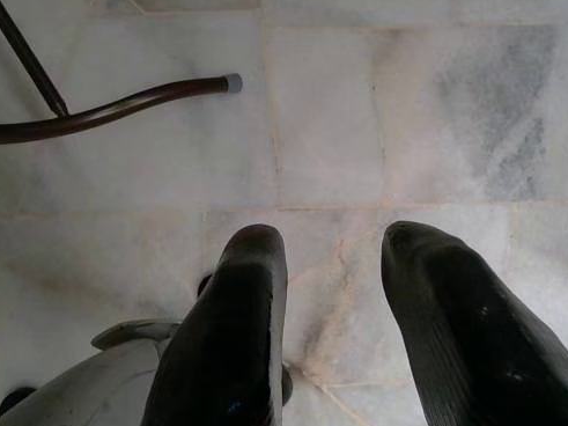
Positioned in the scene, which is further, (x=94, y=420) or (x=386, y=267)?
(x=94, y=420)

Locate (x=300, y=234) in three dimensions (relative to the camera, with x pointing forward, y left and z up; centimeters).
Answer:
(67.5, -2.3, -3.0)

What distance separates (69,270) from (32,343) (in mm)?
119

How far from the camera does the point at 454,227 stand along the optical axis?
26.12 inches

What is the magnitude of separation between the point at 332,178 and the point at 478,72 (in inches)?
10.52

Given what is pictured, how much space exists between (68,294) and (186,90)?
0.347 meters

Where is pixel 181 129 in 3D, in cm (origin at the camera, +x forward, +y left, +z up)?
(69.8, 15.5, 12.7)

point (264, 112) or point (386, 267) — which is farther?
point (264, 112)

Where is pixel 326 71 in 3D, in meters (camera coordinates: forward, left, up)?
(0.694, -0.064, 0.213)

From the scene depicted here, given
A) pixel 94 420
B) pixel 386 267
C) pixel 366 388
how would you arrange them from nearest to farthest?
pixel 386 267 < pixel 94 420 < pixel 366 388

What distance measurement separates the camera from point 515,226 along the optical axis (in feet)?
2.166

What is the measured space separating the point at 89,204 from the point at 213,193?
0.189 m

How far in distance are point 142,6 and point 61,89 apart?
18.3 centimetres

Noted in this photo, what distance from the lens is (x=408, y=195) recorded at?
2.201 ft

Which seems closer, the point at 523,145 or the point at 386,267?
the point at 386,267

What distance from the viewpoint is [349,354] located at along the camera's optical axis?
2.150ft

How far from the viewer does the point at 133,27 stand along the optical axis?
28.49 inches

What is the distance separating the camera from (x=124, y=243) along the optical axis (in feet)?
2.259

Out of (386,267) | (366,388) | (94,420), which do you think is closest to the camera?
(386,267)

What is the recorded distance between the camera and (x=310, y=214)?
2.219ft

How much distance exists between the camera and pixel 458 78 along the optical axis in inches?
26.81

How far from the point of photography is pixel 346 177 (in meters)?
0.678

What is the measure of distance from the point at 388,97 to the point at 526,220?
0.265 m
